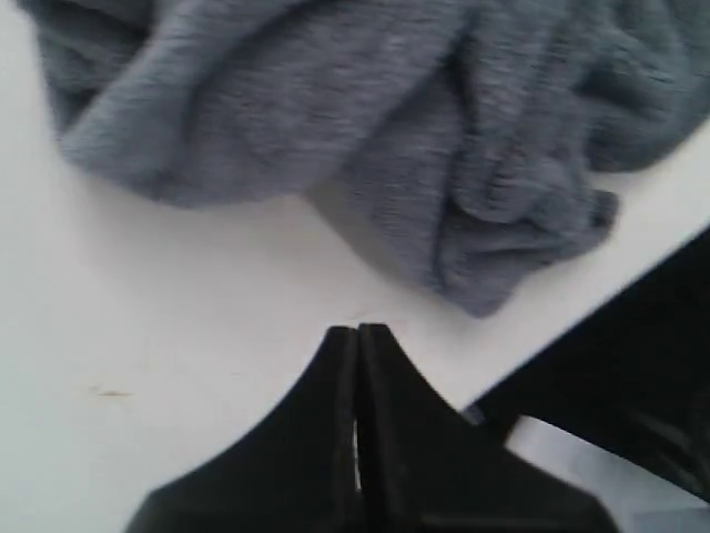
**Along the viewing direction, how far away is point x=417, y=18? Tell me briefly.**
Roughly 6.2 inches.

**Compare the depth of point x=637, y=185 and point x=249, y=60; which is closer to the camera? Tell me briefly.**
Point x=249, y=60.

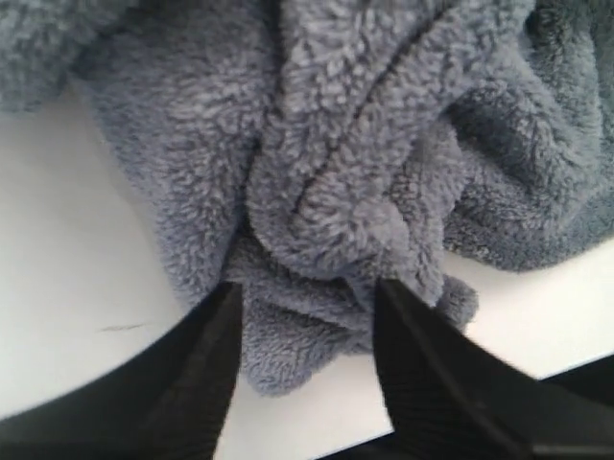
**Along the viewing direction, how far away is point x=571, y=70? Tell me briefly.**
Roughly 6.1 inches.

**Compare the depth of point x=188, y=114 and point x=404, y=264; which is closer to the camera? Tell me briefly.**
Point x=188, y=114.

